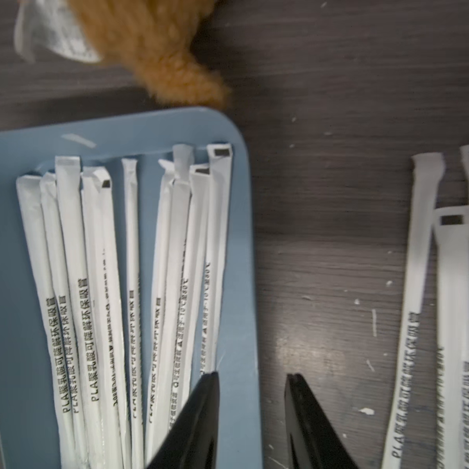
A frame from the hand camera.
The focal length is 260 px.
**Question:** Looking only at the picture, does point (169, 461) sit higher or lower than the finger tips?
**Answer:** lower

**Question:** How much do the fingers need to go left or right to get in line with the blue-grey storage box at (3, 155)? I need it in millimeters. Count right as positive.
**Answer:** -161

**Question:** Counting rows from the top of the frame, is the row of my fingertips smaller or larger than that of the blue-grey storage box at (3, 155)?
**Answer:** larger

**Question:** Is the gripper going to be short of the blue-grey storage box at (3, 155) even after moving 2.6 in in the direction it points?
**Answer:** yep

